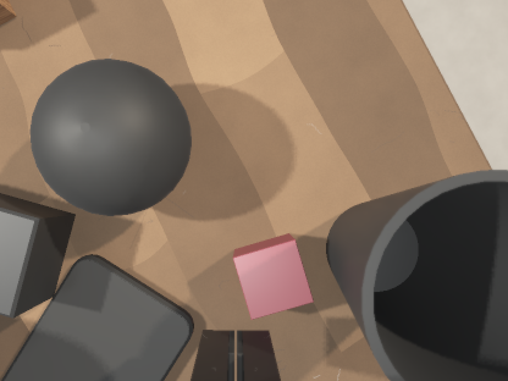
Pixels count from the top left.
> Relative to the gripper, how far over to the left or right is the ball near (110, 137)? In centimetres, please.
Maybe 4.5 cm left.
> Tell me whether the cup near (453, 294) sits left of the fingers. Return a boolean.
false
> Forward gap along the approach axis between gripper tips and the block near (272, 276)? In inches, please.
1.0 in forward.
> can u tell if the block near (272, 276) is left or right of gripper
Right, no doubt.
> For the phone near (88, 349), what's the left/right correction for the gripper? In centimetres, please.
Around 7.4 cm left.
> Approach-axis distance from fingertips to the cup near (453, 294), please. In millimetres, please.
About 12 mm, forward only.
